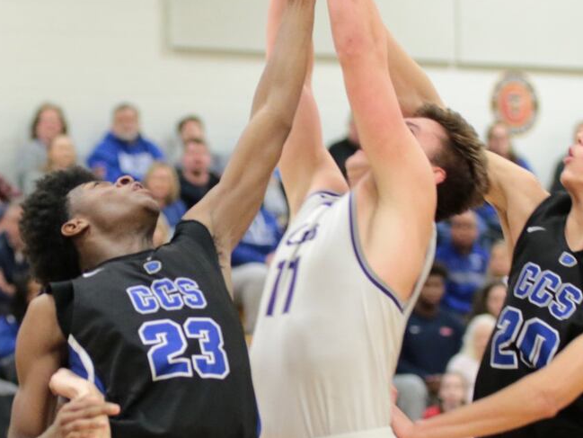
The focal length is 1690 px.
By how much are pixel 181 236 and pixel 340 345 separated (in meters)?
0.58

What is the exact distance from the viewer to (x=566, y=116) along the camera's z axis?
1998 centimetres

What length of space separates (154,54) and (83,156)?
1549mm

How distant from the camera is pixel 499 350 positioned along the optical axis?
222 inches

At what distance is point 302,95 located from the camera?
215 inches

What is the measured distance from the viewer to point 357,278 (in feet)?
16.9

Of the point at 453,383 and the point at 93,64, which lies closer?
the point at 453,383

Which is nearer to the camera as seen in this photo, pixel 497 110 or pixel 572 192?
pixel 572 192

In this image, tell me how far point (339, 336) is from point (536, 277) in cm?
88

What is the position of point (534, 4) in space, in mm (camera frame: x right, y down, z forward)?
(2840, -2500, 19932)

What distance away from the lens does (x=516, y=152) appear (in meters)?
19.1

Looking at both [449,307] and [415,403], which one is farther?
[449,307]

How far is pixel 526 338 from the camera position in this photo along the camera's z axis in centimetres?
557

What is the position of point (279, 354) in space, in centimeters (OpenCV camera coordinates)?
(-4, 42, 519)

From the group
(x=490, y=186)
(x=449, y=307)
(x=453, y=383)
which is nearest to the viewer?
(x=490, y=186)

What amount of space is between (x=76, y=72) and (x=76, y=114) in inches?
17.7

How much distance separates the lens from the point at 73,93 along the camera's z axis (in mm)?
17921

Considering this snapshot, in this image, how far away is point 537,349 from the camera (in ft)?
18.1

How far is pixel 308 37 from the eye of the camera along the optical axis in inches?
207

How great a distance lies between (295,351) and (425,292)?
29.4 ft

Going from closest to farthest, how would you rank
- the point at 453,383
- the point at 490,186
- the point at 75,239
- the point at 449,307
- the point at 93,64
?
the point at 75,239
the point at 490,186
the point at 453,383
the point at 449,307
the point at 93,64

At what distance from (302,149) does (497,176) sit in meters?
0.79

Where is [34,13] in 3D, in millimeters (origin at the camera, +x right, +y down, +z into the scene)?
(-2698, -2157, 17849)
